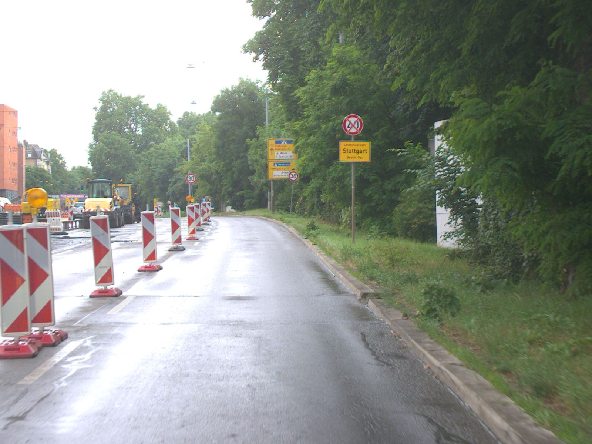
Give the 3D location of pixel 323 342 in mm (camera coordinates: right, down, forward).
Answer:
(292, 1268, 13444)

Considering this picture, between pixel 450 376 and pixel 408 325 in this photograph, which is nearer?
pixel 450 376

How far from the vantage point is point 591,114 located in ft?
49.0

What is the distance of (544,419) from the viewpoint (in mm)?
8072

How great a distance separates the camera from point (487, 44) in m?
17.9

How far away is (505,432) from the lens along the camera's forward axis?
8.24m

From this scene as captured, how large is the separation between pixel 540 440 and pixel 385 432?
3.97 ft

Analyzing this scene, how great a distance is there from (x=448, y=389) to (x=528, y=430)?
2457mm

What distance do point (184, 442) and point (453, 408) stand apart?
92.0 inches

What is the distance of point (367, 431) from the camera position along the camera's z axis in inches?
340

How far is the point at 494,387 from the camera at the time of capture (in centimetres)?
978

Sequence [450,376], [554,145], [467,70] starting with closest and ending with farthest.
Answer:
[450,376] < [554,145] < [467,70]

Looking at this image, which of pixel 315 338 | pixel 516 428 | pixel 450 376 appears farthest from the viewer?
pixel 315 338

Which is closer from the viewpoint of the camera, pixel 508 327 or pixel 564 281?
pixel 508 327

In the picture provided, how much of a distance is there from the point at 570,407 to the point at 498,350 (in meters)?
2.52

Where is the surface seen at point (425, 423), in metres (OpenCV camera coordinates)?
(0.89, 1.38, 8.78)

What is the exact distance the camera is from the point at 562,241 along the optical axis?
15.4 metres

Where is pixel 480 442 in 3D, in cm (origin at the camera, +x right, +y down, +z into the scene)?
(118, 140, 812)

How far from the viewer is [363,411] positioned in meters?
9.33

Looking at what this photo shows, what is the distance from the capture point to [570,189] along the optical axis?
15710 millimetres

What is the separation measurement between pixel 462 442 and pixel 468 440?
0.62 ft

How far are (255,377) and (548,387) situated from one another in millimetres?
3046
